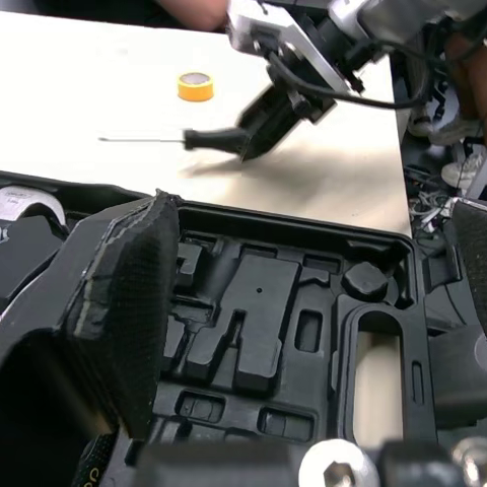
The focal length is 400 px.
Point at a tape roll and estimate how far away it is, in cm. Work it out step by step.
Location: (194, 86)
Endpoints: (179, 86), (213, 86)
Size in the image = 213 - 179 = 34 px
Actual size: about 4.0 cm
Distance = focal length * actual size / size in the image = 400 * 4.0 / 34 = 47.1 cm
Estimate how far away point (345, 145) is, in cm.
42.9
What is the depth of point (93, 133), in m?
0.41
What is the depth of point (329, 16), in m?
0.29
